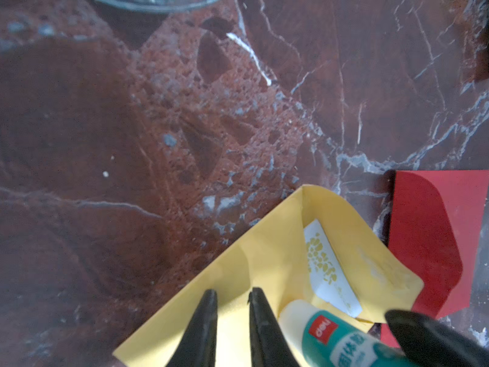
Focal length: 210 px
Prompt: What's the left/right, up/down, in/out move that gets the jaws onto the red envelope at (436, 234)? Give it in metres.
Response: Approximately 0.119 meters right, 0.009 meters up and 0.032 meters forward.

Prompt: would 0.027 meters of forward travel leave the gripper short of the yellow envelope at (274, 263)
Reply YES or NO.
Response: NO

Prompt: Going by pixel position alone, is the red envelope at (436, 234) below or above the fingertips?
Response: In the photo, the red envelope at (436, 234) is above the fingertips.

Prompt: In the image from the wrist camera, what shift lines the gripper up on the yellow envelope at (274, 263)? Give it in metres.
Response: Jog 0.021 meters right and 0.007 meters up.

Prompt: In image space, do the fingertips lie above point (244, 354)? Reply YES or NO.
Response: YES.

